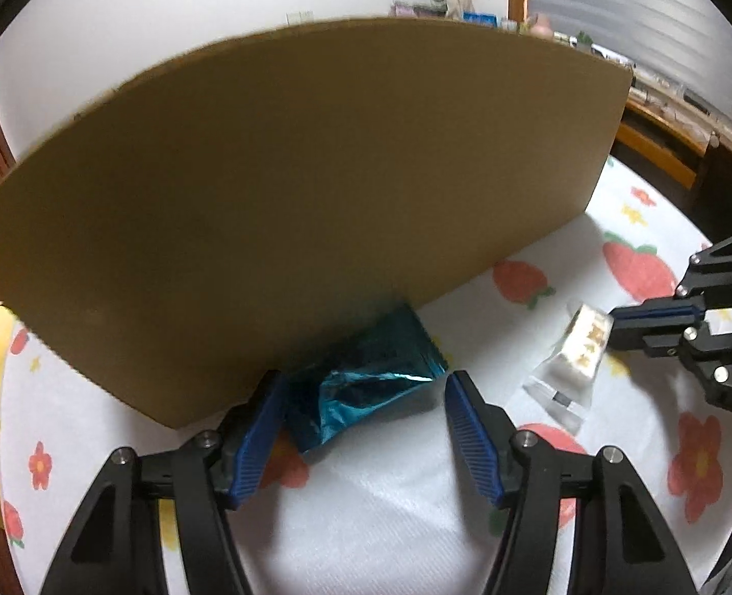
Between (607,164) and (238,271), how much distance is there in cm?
38.6

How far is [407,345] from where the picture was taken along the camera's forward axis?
0.117 meters

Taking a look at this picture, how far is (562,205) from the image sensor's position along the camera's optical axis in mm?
154

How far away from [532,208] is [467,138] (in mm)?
80

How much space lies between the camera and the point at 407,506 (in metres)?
0.096

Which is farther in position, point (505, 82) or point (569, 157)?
point (569, 157)

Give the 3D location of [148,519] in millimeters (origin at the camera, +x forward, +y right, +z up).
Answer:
(45, -51, -52)

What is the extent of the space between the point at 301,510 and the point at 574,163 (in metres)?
0.196

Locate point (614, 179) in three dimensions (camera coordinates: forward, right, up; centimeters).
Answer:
(23.2, 25.9, 12.2)

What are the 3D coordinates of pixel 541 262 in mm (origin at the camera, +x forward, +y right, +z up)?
(166, 105, 21)

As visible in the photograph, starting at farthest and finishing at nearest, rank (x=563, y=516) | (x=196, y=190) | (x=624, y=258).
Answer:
(x=624, y=258) > (x=563, y=516) > (x=196, y=190)

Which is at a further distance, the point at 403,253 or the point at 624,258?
the point at 624,258

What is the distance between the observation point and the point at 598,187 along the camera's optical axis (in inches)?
8.66

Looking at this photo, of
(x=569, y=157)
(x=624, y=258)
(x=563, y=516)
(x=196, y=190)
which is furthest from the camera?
(x=624, y=258)

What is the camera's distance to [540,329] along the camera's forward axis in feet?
0.453

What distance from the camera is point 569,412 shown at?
4.36 inches

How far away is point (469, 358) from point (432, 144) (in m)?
0.095

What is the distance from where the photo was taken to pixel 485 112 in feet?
0.223

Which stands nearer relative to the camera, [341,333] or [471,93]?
[471,93]

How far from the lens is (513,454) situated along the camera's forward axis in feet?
0.218

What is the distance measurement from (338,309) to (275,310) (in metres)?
0.025

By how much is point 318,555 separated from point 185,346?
0.087 metres

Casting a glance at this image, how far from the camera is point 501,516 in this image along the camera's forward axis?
0.089 m
